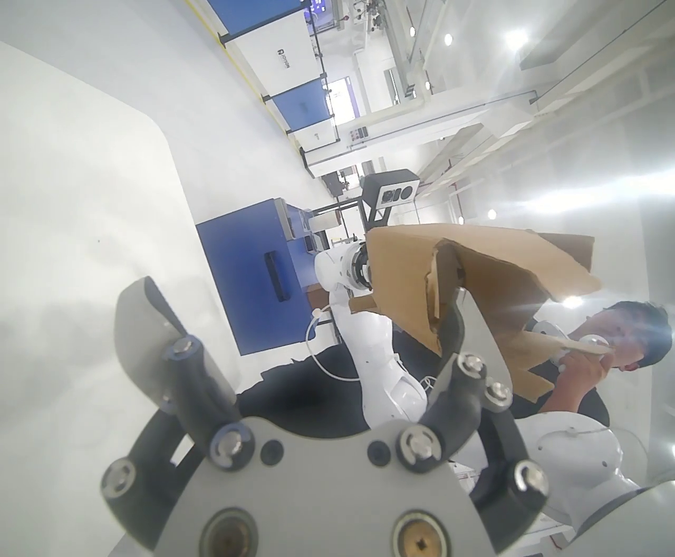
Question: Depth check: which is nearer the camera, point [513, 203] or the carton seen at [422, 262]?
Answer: carton seen at [422, 262]

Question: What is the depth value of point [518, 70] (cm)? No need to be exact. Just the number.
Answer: 441

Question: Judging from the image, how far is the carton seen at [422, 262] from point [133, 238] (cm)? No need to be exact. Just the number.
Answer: 43

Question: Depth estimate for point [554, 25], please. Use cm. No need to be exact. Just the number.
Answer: 343

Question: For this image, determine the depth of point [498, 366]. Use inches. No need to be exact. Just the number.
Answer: 3

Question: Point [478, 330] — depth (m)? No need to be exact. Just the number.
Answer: 0.10

